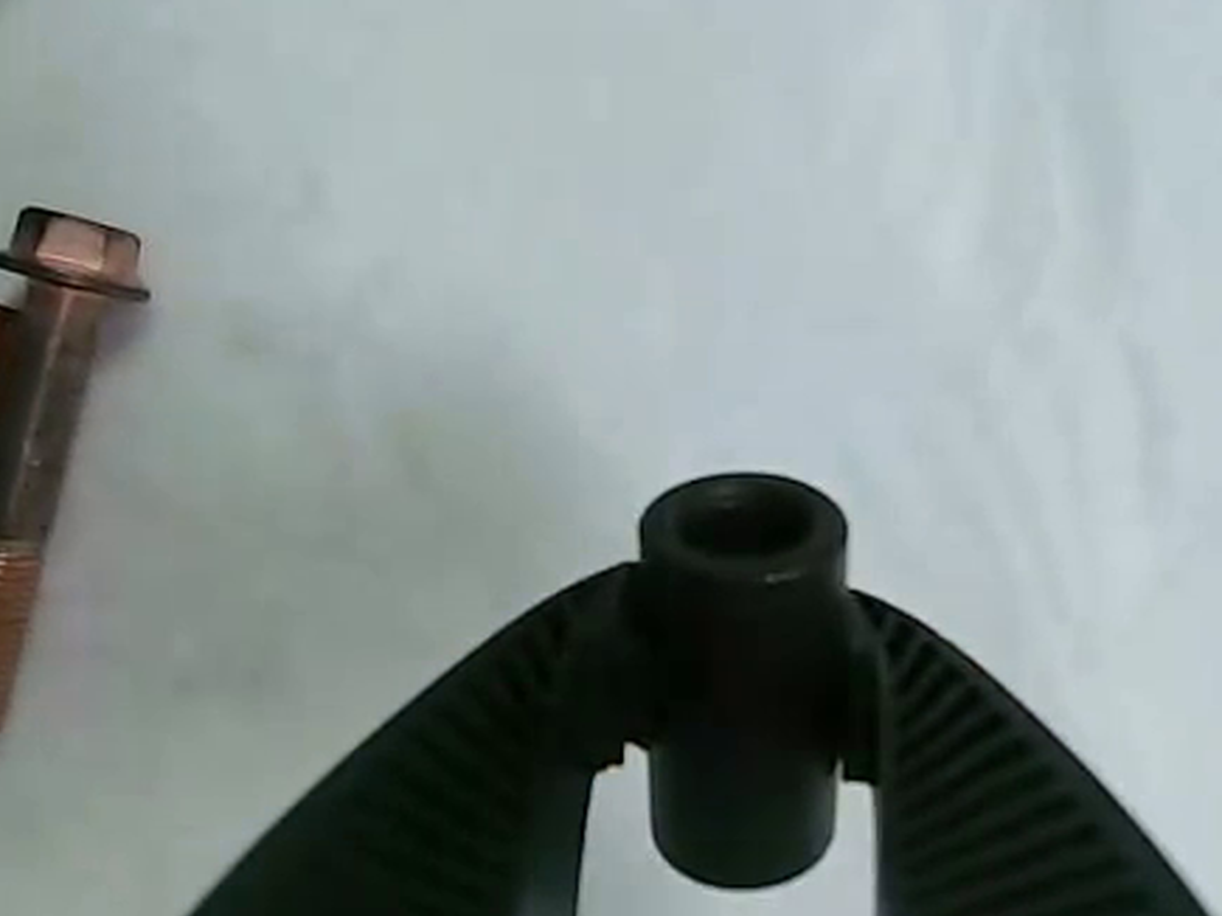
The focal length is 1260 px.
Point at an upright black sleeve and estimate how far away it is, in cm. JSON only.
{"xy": [745, 661], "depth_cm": 12.1}
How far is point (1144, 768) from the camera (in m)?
0.180
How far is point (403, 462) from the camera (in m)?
0.183
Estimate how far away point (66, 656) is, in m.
0.182
